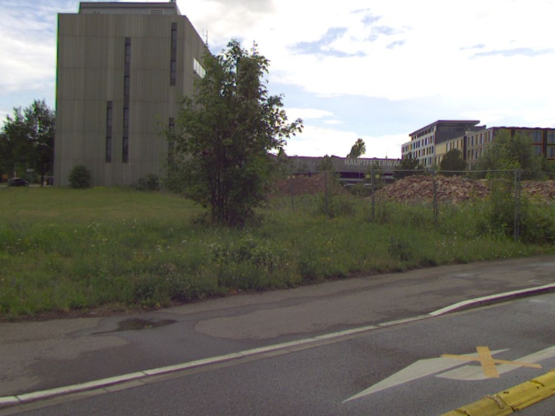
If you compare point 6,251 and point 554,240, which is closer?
point 6,251

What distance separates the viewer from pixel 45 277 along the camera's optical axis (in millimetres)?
8045

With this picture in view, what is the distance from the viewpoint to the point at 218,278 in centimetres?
846

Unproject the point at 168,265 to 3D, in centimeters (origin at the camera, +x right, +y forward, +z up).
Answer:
(-149, 819, -76)

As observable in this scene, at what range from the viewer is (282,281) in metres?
8.87

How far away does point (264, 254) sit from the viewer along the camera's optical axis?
9457 millimetres

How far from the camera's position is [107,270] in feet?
26.7

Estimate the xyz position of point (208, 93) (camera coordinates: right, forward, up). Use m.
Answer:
(-2.06, 17.77, 3.33)

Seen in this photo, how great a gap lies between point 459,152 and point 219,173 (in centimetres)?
6649

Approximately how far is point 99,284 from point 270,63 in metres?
11.4

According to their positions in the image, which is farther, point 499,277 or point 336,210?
point 336,210

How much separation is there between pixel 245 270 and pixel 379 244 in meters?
5.95

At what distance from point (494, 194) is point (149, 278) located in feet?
35.7

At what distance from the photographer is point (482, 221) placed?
1552 cm

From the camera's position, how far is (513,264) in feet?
38.9

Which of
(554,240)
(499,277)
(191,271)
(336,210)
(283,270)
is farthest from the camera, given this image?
(336,210)

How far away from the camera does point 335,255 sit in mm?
10692

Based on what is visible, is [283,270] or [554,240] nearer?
[283,270]

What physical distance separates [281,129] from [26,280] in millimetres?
10485

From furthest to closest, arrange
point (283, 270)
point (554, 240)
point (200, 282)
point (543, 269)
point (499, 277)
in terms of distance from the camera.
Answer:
point (554, 240)
point (543, 269)
point (499, 277)
point (283, 270)
point (200, 282)

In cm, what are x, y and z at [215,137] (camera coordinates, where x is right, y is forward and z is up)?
(-183, 1767, 201)

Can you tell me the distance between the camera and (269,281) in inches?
343

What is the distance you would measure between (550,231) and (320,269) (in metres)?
9.06
